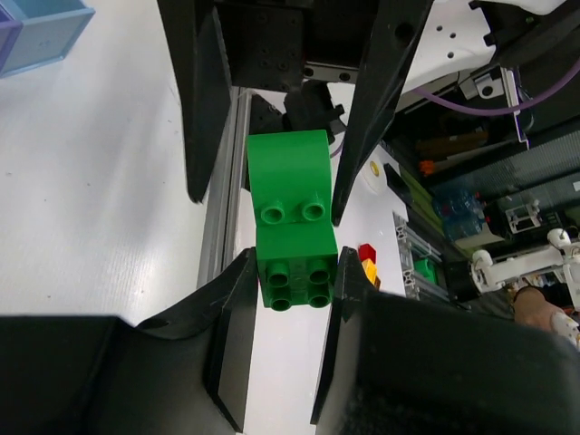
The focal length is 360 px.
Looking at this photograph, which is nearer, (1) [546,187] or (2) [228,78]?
(2) [228,78]

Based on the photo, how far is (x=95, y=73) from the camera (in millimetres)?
389

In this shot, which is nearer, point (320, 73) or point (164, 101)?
point (320, 73)

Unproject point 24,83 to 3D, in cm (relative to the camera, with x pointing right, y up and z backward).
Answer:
(-24.6, 12.7, -32.6)

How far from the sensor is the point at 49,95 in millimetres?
341

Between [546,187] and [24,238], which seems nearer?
[24,238]

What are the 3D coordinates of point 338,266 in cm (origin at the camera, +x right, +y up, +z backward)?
(1.7, -1.6, -12.5)

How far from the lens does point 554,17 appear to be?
0.359 metres

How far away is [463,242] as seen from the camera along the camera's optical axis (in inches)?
159.10

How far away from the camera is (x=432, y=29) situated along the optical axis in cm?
41.7

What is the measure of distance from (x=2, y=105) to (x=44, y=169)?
0.063 m

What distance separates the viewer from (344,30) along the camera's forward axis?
167 millimetres

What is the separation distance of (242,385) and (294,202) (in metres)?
0.070

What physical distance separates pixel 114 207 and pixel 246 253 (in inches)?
10.55

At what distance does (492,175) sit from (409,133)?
1.004 metres

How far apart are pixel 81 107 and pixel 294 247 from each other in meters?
0.335

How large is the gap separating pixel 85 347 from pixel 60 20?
1.187ft

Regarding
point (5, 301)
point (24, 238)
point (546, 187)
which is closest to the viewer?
point (5, 301)

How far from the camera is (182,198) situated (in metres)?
0.424

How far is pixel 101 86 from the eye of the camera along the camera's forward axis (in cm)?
38.9

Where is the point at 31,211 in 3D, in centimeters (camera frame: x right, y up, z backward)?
(-21.7, 0.8, -29.6)

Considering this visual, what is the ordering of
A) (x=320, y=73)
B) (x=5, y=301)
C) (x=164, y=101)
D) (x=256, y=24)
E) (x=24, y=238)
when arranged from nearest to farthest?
1. (x=256, y=24)
2. (x=320, y=73)
3. (x=5, y=301)
4. (x=24, y=238)
5. (x=164, y=101)

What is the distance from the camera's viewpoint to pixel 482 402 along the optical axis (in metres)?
0.033
